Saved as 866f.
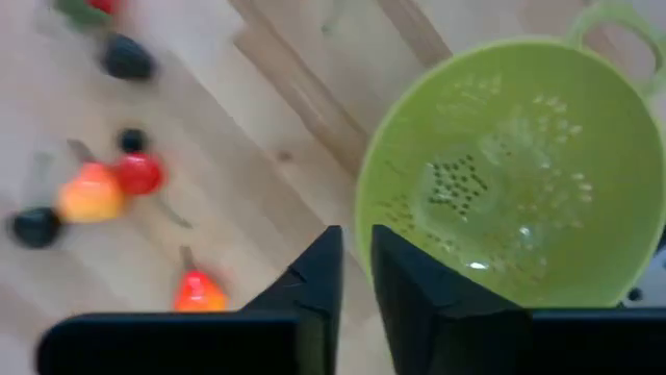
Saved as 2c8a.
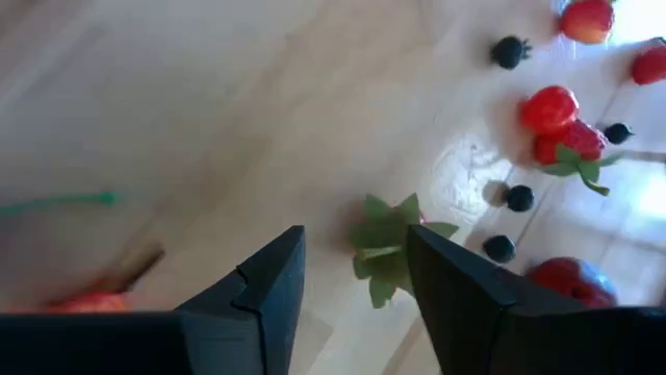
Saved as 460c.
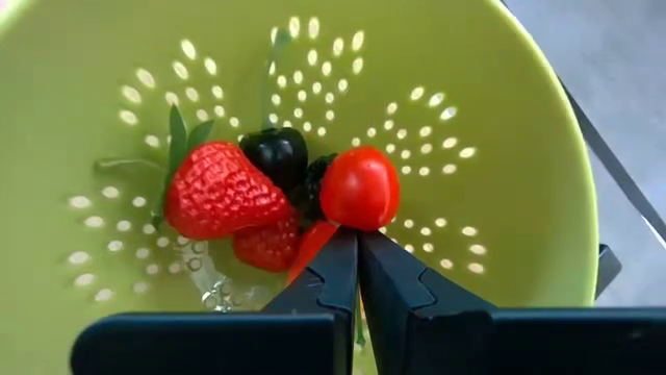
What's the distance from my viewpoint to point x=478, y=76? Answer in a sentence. That's 10.5 cm.
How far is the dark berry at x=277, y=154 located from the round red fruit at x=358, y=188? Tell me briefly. Estimated: 3.3 cm.
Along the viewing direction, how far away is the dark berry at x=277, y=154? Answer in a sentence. The depth is 11.7 cm.
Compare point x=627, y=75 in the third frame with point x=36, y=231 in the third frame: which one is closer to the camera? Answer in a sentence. Point x=36, y=231 in the third frame is nearer.
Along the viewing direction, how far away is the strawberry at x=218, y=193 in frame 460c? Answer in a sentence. It's about 9.9 cm away.
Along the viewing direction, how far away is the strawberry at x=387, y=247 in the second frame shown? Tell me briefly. 12.2 cm, roughly.
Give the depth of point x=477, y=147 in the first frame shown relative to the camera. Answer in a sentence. It's roughly 20.5 cm from the lens.
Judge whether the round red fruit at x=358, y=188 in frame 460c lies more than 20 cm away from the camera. no
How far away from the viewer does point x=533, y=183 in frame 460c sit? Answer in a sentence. It's roughly 10.4 cm from the lens.
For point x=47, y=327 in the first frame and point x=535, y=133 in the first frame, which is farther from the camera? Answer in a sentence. The more distant is point x=47, y=327 in the first frame.
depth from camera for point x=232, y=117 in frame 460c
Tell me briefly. Close to 12.7 cm.
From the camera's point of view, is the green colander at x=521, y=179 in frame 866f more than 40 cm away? no
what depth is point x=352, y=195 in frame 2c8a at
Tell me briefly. Around 13.6 cm.
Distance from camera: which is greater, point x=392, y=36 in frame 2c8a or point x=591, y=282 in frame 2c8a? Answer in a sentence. Point x=591, y=282 in frame 2c8a is further away.
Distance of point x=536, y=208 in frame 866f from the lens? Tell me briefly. Approximately 20.3 cm.
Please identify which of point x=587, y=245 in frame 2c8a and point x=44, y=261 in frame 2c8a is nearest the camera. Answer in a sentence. Point x=44, y=261 in frame 2c8a is the nearer one.
